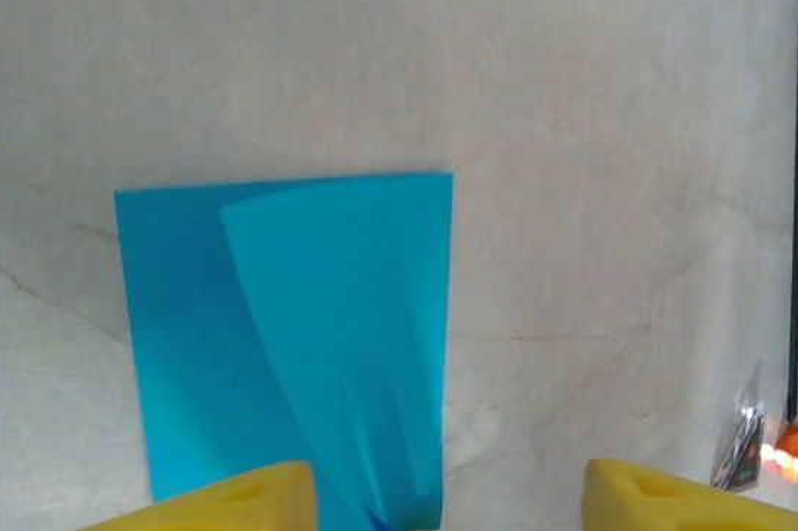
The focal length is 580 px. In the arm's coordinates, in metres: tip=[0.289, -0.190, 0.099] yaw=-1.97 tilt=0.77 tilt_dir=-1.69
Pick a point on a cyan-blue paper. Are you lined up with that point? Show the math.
Cyan-blue paper: pixel (286, 299)
Spot straight below the gripper: (235, 351)
Error right in the picture ≈ 0.016 m
Error up in the picture ≈ 0.011 m
Picture right, in the arm's axes = (cos(yaw), sin(yaw)) = (cos(-1.97), sin(-1.97)) = (-0.389, -0.921)
Picture up, in the arm's axes = (-sin(yaw), cos(yaw)) = (0.921, -0.389)
Move = error right × picture right + error up × picture up = 0.016 × (-0.389, -0.921) + 0.011 × (0.921, -0.389) = (0.004, -0.019) m
Goal = tip + move = (0.289, -0.190) + (0.004, -0.019) = (0.293, -0.209) m
Length of the move = √(0.004² + (-0.019)²) = 0.019 m
Lined up (within 0.02 m)? 0.019 < 0.02, so yes
